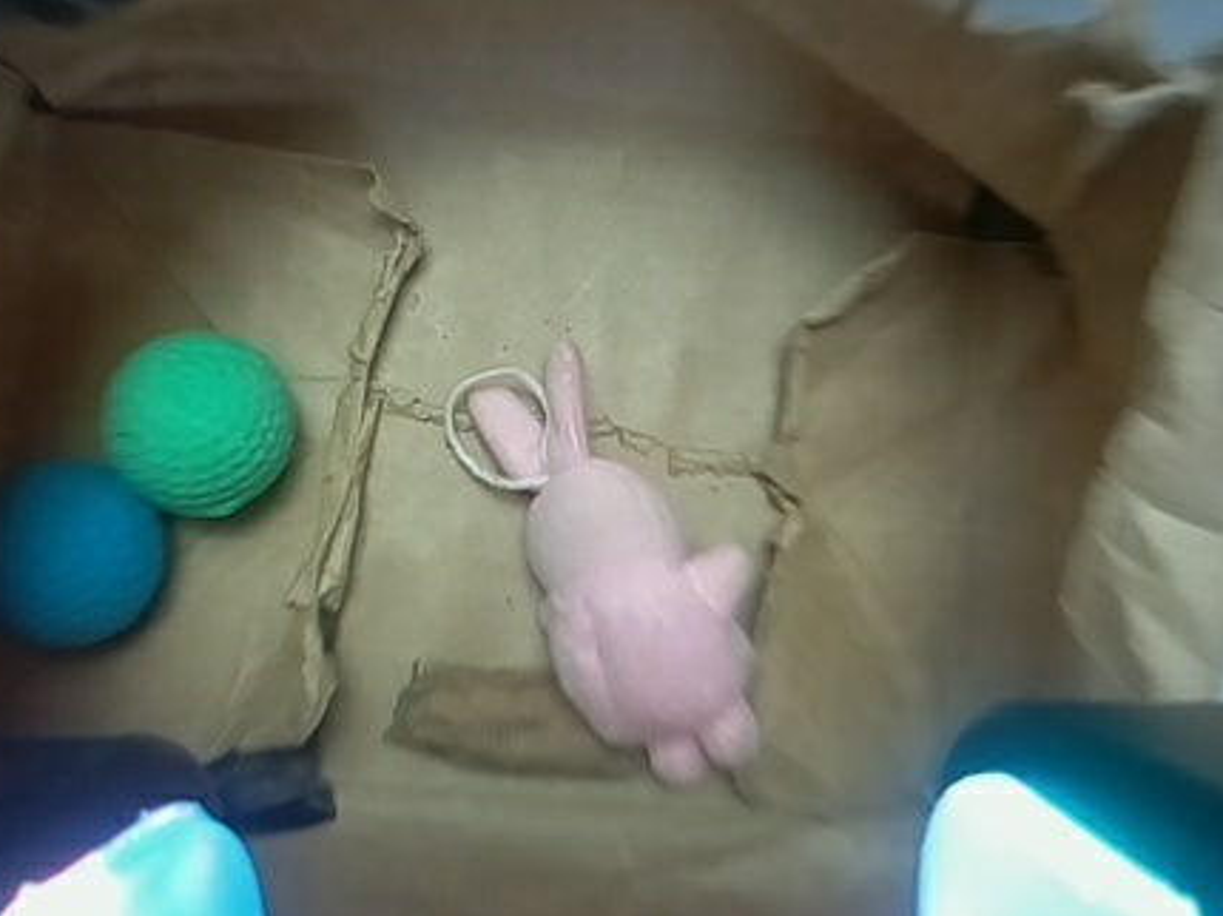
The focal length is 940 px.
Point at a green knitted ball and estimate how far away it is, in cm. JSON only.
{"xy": [200, 428], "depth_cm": 19.1}
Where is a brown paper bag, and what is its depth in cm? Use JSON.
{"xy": [624, 200], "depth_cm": 23.8}
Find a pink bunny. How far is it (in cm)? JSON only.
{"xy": [629, 595], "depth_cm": 20.3}
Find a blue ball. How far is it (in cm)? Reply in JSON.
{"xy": [72, 556], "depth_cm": 19.2}
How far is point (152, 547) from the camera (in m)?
0.204
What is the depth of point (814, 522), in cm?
23.8
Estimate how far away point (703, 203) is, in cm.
23.9
